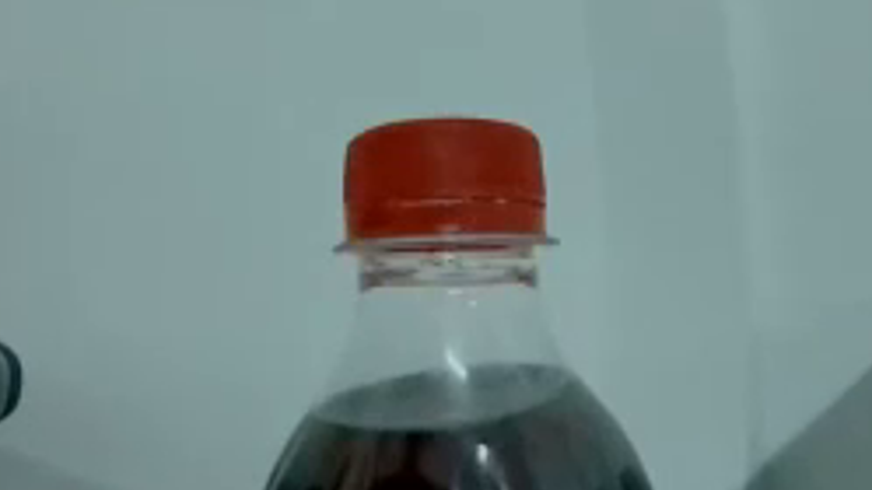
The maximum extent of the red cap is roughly 26 mm.
